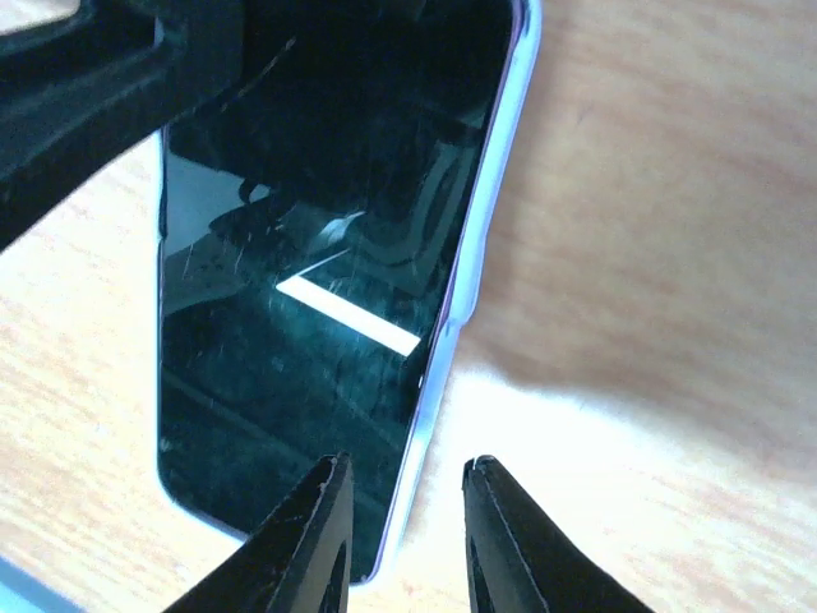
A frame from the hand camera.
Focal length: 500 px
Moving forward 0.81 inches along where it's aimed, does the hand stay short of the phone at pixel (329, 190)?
yep
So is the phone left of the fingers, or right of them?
left
